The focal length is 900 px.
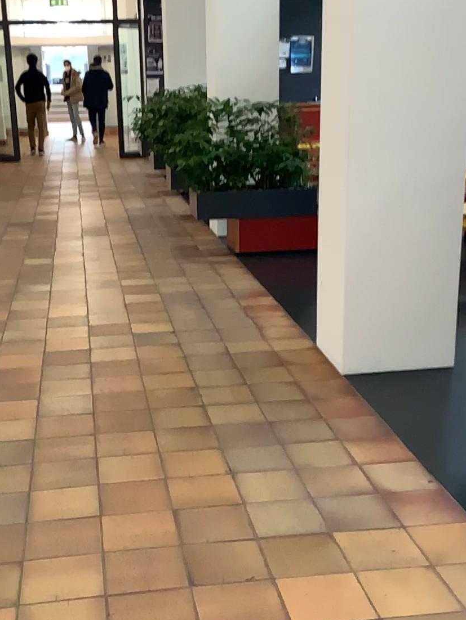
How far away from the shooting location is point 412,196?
4347mm

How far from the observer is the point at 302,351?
4.86 metres

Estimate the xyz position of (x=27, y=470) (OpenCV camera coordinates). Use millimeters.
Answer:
(-793, 621, 3435)

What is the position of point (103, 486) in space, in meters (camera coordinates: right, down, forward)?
(-0.48, 0.66, 3.29)

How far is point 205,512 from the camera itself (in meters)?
3.11

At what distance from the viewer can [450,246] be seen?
4.49m

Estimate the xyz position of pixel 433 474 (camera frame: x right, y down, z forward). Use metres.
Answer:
(0.76, 0.63, 3.43)

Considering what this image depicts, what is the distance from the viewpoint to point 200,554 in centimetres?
284

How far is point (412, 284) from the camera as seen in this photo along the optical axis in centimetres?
448

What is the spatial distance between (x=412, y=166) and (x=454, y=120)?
0.98 feet

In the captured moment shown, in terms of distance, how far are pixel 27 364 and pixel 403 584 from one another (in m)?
2.59

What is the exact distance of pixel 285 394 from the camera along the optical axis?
4245 mm

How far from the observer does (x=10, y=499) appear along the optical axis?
126 inches

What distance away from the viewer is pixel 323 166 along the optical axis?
4.31 metres
